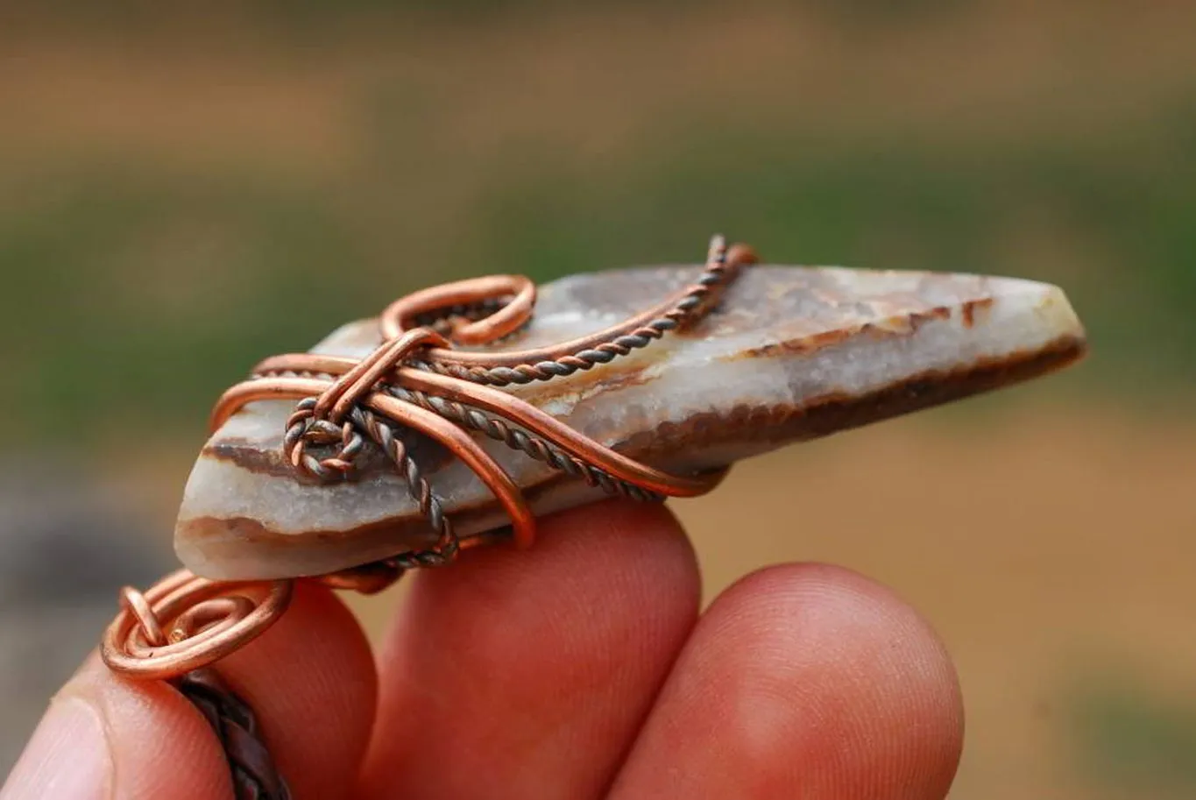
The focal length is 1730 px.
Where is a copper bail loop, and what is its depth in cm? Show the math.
Position in the image: (189, 625)
Edges: (101, 651), (290, 593)
Size in pixels = sqrt((290 - 101)^2 + (651 - 593)^2) = 198 px
True size: about 1.1 cm
Distance = focal length * true size / size in pixels = 1730 * 1.1 / 198 = 9.6 cm
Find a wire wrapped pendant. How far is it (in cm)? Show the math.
Position in the image: (489, 422)
Edges: (123, 594), (1042, 286)
Size in pixels = sqrt((1042 - 123)^2 + (594 - 286)^2) = 969 px
True size: about 5.4 cm
Distance = focal length * true size / size in pixels = 1730 * 5.4 / 969 = 9.6 cm
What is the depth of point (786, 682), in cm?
9.2
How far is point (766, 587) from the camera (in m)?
0.095
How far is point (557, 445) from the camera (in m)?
0.092
